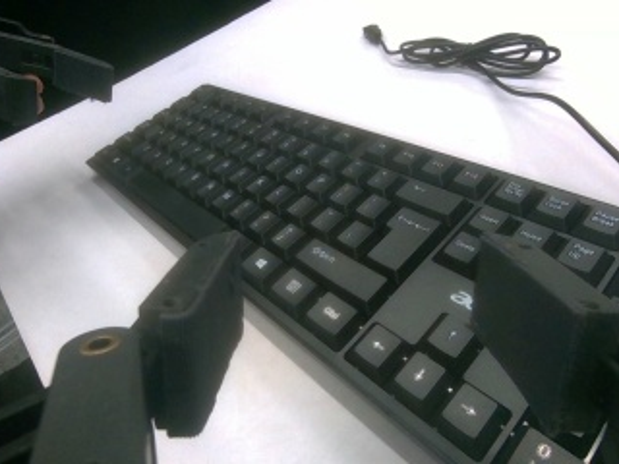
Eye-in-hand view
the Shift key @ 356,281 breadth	14 mm
